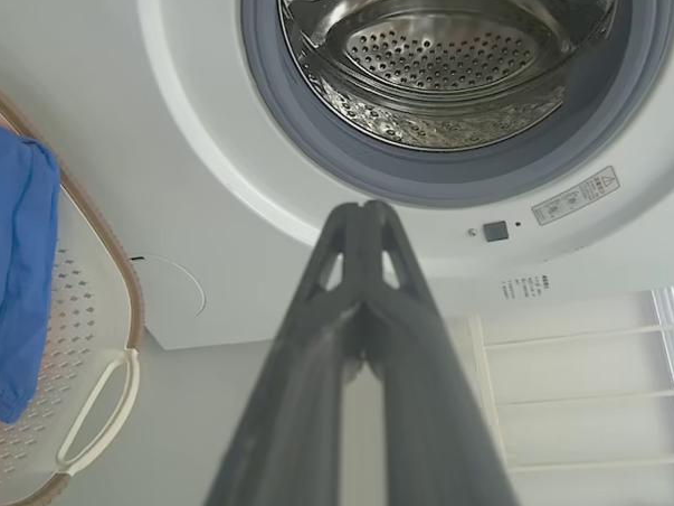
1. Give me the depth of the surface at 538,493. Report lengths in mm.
Looks like 1870 mm.
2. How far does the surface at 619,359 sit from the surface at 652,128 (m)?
Around 1.602 m.
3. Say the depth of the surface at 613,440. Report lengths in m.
1.798 m.
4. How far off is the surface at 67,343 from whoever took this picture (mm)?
549 mm.
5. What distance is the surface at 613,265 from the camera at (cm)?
About 52.6 cm.
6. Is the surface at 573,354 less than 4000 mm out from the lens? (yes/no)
yes
